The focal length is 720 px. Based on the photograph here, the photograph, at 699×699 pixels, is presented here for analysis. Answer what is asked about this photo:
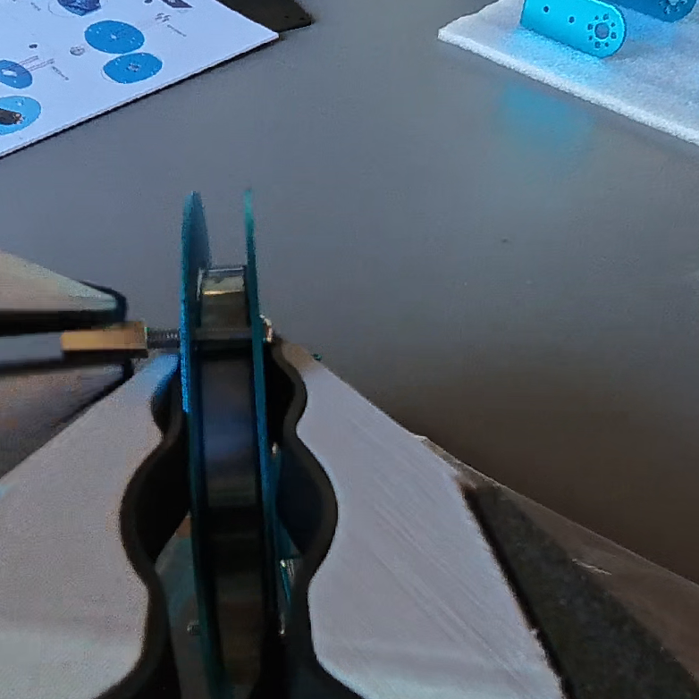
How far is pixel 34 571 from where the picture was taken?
76mm

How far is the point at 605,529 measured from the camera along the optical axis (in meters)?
0.227

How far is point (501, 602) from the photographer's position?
80 mm

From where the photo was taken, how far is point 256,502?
0.111 meters

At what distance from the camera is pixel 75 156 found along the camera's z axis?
14.53 inches

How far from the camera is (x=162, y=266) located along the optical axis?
1.016ft

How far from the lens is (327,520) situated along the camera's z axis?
0.294 ft

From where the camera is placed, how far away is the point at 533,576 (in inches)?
3.31

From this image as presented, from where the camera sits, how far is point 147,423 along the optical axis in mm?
104
